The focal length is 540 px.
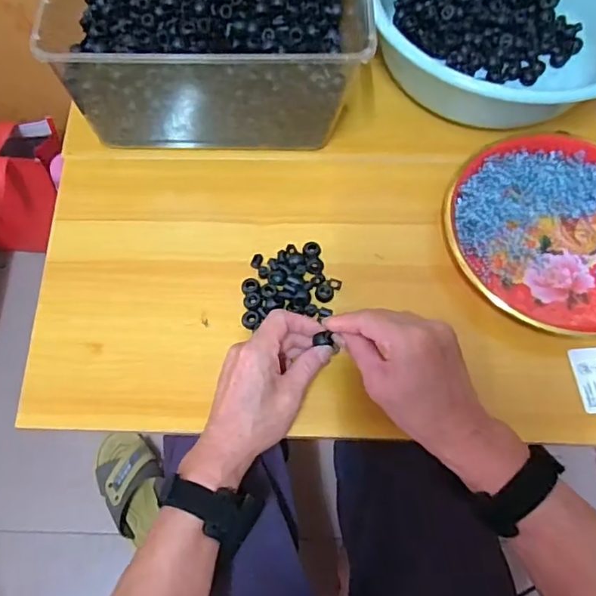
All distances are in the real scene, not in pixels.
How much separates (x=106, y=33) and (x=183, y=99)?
10.4cm

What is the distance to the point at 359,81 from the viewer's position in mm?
624

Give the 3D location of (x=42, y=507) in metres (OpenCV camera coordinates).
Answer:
(-0.453, 0.370, 0.888)

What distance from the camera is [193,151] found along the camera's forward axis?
605mm

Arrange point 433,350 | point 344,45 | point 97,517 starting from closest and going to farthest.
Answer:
point 433,350, point 344,45, point 97,517

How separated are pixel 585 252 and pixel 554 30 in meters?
0.276

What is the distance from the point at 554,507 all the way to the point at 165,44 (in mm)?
532

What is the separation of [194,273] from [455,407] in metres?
0.267

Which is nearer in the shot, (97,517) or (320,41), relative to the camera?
(320,41)

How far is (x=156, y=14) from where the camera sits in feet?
1.802

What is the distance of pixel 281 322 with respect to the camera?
44.1cm

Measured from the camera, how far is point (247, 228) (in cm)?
54.5

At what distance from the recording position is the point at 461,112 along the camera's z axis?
2.044ft

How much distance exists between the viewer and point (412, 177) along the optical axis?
62.6 centimetres

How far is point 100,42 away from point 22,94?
396 mm

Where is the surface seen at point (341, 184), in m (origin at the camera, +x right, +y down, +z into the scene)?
(0.046, -0.129, 0.627)

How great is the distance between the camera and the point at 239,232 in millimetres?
541

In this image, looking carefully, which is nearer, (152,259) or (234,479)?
(234,479)

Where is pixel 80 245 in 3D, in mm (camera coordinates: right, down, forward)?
(-219, -52, 514)

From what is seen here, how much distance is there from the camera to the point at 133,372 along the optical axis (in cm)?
49.0

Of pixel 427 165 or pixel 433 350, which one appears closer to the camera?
pixel 433 350

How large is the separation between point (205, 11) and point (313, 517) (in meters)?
0.766

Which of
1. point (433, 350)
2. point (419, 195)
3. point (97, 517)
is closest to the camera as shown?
point (433, 350)
